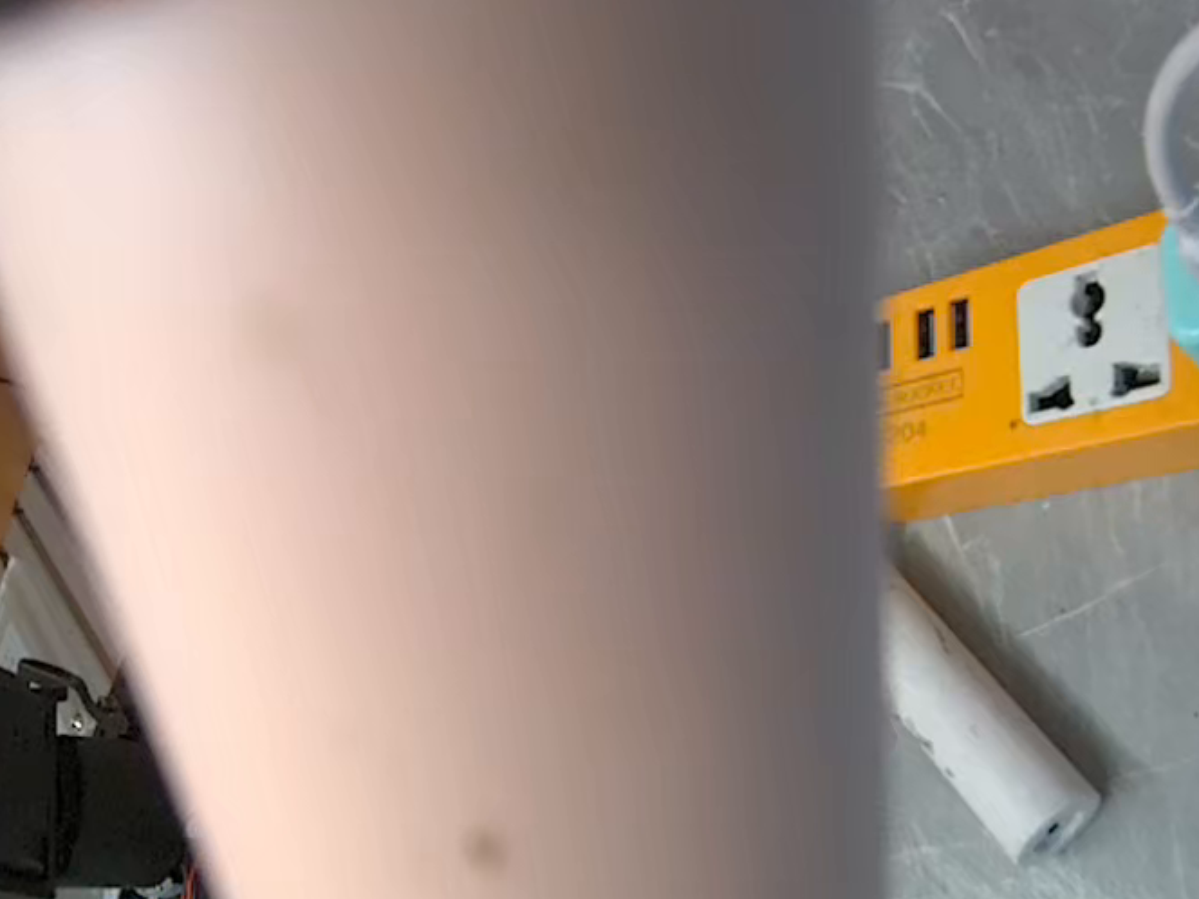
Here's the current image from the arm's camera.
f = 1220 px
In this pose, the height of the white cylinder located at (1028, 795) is 2 centimeters.
